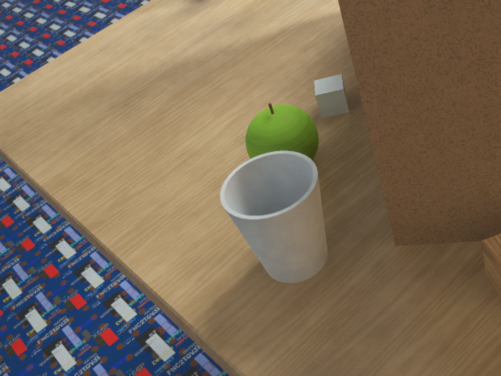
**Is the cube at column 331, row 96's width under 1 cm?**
Nope

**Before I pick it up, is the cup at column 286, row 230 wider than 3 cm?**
Yep

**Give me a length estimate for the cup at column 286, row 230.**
9.3 cm

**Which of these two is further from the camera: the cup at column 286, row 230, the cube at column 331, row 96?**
The cube

